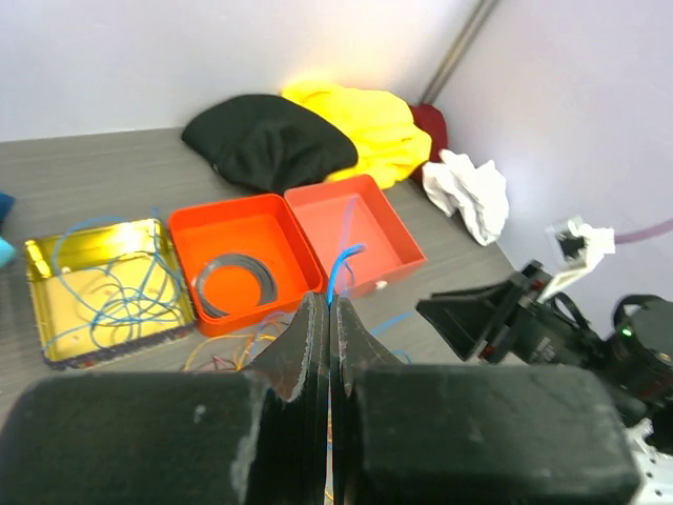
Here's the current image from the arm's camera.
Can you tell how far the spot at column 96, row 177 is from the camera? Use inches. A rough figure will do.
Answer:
25 inches.
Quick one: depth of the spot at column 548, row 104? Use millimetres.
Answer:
769 millimetres.
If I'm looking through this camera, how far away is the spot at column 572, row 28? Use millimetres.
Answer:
704 millimetres.
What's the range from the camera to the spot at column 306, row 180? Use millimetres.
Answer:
705 millimetres.
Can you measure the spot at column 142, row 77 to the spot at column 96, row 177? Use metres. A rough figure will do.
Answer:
0.17 metres.
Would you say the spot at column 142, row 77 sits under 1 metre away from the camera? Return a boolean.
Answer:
True
